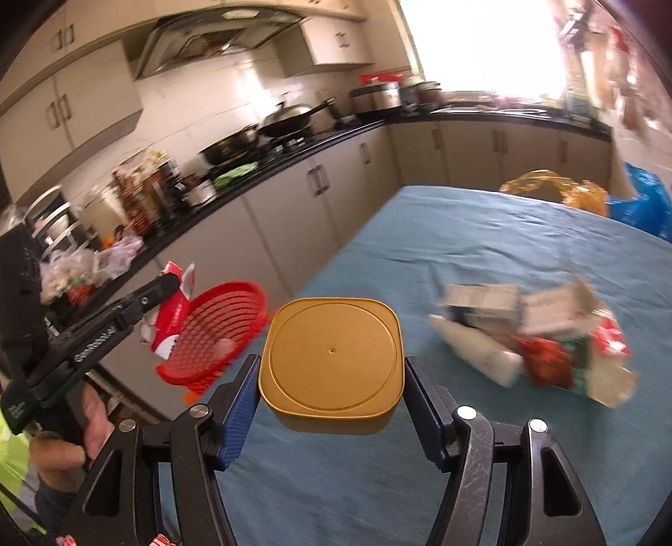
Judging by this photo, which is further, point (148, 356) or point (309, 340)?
point (148, 356)

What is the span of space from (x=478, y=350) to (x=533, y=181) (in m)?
0.941

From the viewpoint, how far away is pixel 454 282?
295mm

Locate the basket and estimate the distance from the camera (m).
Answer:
(220, 334), 0.449 m

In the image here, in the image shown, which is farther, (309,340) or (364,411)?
(309,340)

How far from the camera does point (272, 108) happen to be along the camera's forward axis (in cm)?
144.6

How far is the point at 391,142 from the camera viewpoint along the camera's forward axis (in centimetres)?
157.4

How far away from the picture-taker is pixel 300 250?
3.868 ft

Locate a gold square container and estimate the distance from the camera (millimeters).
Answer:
(331, 359), 107 millimeters

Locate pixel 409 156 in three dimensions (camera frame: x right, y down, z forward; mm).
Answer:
(487, -775, 1564)

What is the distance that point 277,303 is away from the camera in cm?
113.3

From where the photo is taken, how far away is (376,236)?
42.0 centimetres

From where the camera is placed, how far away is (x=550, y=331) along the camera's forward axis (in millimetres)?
167

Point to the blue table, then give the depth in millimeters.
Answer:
(421,253), 356 millimeters

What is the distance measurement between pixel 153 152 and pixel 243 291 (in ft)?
2.682

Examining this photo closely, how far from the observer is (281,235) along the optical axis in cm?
107.6

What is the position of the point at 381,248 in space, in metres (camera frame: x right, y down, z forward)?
(0.068, -0.037, 0.390)

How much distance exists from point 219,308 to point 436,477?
0.426 meters

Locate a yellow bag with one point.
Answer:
(549, 187)

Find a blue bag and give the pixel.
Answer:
[647, 206]

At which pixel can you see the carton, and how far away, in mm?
(171, 321), 183 mm

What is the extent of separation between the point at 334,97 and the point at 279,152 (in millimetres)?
1158

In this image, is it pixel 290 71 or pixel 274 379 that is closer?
pixel 274 379
